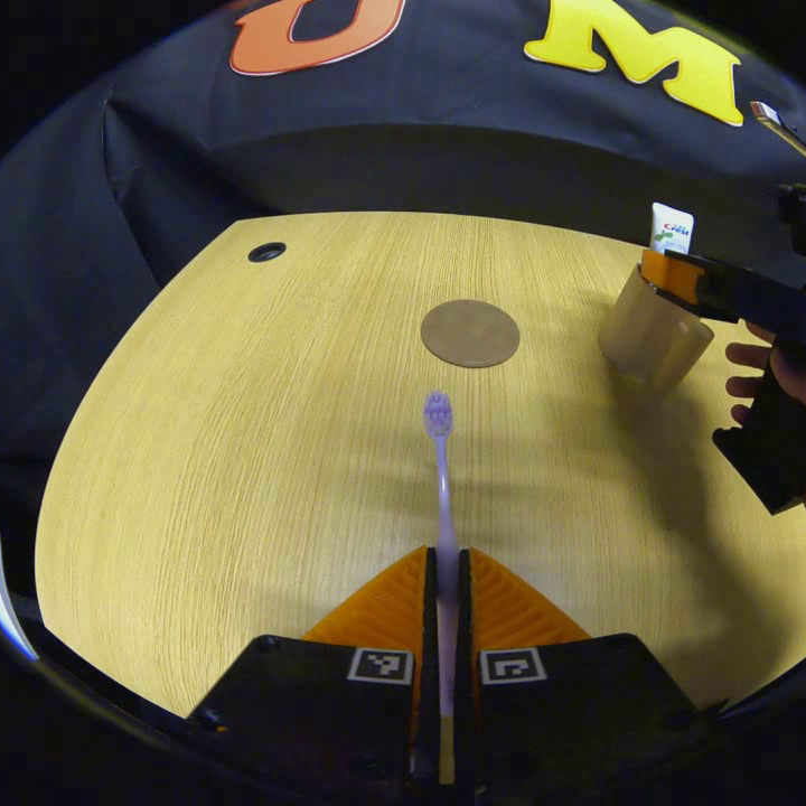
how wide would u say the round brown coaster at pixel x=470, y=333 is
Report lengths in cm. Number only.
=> 9.0
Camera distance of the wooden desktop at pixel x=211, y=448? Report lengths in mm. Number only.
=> 212
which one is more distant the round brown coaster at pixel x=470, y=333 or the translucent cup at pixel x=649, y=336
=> round brown coaster
